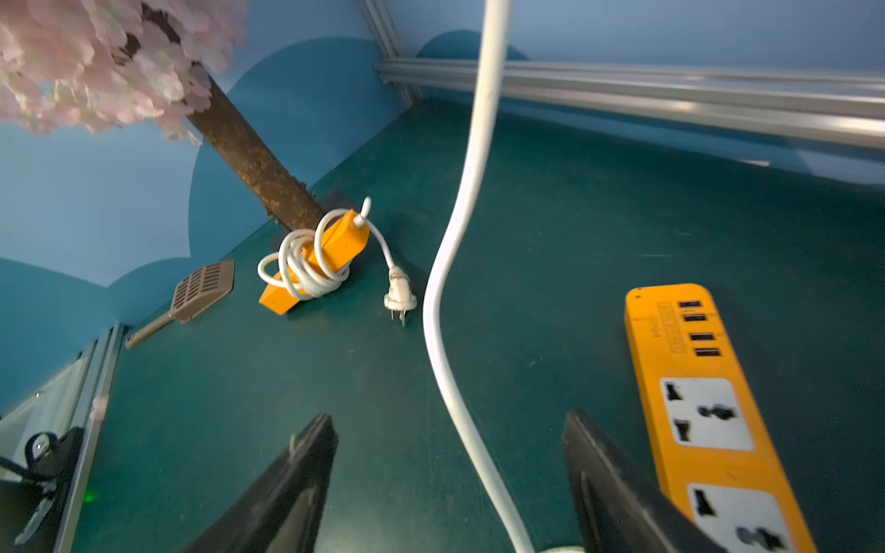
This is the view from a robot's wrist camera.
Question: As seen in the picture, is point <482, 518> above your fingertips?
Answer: Nope

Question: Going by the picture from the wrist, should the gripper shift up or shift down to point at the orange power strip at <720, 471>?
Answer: down

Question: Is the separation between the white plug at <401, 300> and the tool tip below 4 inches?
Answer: Nope

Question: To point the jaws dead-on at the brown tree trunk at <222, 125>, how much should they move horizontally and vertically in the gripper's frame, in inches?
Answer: 10.8 left, 2.3 up

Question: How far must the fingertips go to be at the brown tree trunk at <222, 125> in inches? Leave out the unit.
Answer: 17.6

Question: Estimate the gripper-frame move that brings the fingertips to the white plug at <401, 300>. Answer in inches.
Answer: 1.8 left, 3.5 down, 8.2 forward

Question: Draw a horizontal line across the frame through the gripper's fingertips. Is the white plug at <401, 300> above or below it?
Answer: Above

